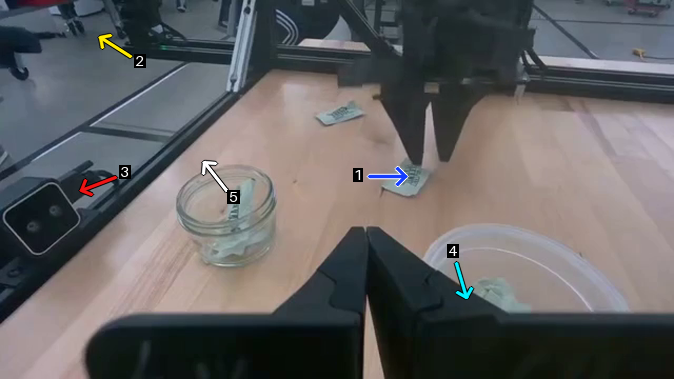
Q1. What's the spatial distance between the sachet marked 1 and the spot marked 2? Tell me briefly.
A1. ~4148 mm

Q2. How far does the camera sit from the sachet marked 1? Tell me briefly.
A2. Depth: 347 mm.

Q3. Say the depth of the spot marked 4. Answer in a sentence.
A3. The spot marked 4 sits about 62 mm away.

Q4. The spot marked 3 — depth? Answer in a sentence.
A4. It's roughly 284 mm from the lens.

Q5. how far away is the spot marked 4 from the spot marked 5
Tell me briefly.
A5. About 353 mm, straight-line.

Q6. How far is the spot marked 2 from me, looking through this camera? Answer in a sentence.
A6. The depth is 3355 mm.

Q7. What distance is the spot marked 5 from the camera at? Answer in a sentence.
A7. Its depth is about 369 mm.

